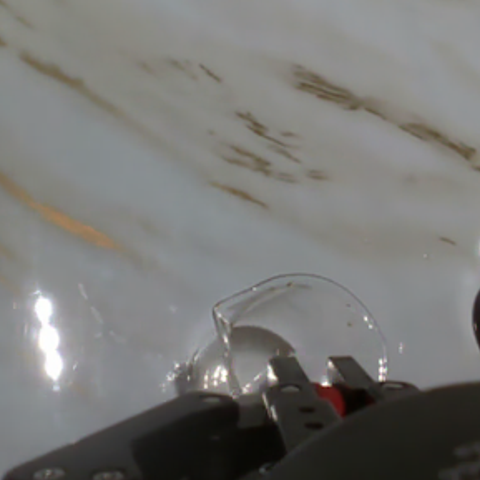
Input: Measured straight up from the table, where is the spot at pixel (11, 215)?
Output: Roughly 0.0 inches
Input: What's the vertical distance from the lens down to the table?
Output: Roughly 12.4 inches
